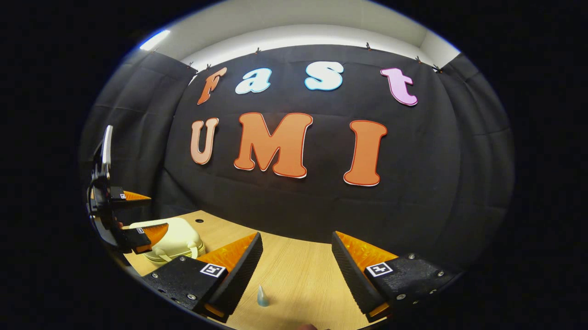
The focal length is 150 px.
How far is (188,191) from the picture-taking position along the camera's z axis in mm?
775

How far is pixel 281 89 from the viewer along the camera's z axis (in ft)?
1.980

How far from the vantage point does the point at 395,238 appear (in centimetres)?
50.8

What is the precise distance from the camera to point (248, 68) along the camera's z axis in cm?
67.1

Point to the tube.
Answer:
(262, 297)

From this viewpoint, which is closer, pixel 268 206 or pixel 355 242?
pixel 355 242

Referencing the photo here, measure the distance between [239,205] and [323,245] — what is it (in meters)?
0.481

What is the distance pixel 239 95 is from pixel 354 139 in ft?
2.104

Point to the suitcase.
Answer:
[179, 238]

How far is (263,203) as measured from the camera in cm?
66.0

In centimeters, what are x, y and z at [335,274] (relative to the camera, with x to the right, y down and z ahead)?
(14.8, 44.4, 39.6)

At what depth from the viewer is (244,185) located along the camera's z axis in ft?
2.197

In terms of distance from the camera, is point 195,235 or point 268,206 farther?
point 268,206

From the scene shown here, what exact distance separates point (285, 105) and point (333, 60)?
0.385 meters

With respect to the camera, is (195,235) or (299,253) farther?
(299,253)

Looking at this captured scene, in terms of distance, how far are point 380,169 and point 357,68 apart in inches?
21.28

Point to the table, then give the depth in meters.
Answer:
(298, 270), 0.427 meters

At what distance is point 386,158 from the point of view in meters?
0.500

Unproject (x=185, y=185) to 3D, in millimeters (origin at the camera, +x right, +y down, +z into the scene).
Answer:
(-728, 125, 774)

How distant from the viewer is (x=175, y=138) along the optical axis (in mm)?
811
